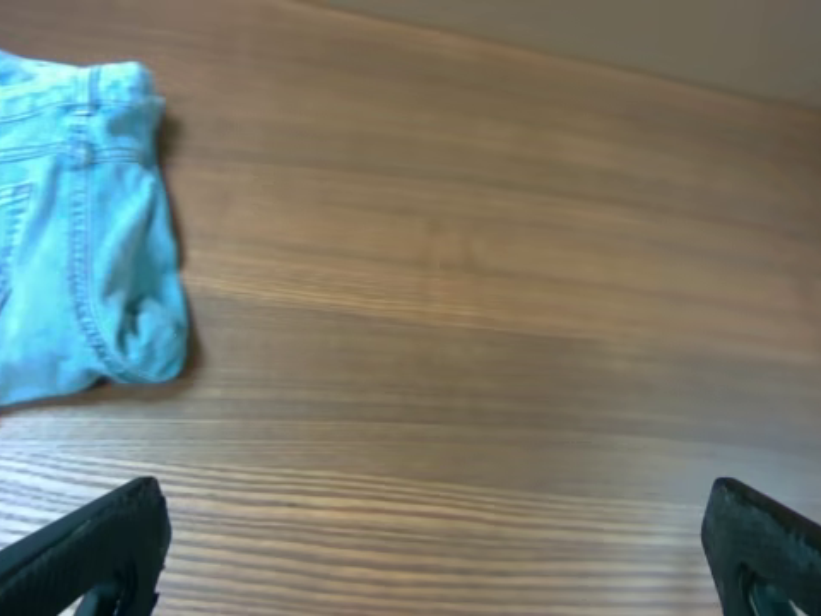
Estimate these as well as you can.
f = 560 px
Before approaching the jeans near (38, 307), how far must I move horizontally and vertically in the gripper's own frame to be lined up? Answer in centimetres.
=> left: 22.9, then down: 6.5
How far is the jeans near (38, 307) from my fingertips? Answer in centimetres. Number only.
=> 31.8
